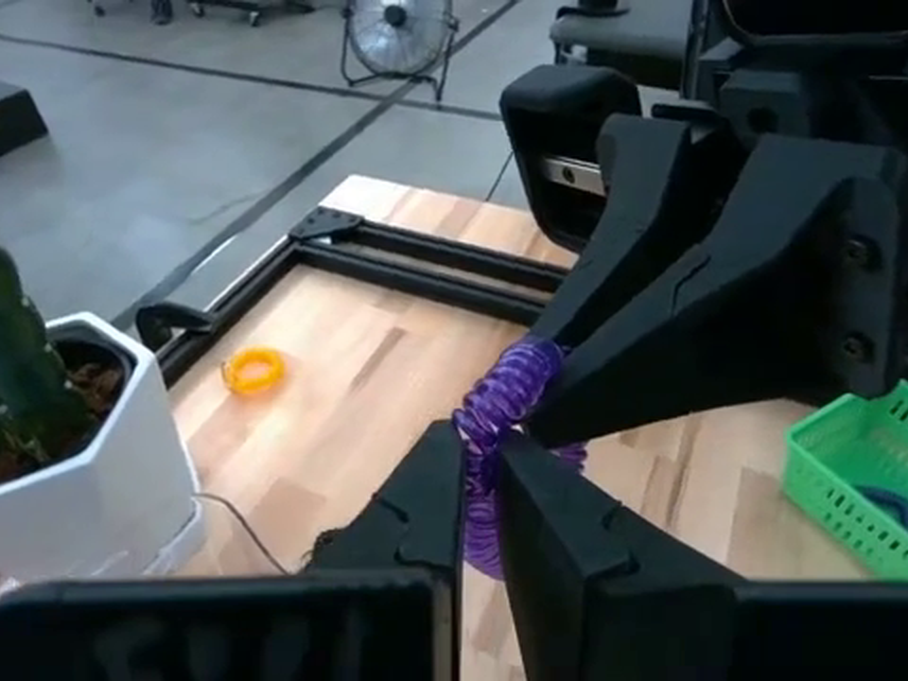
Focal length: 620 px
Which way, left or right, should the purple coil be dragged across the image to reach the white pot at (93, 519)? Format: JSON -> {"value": "left"}
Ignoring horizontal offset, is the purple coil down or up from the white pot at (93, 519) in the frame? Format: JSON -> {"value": "up"}
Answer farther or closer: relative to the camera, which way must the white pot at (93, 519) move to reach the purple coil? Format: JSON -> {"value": "closer"}
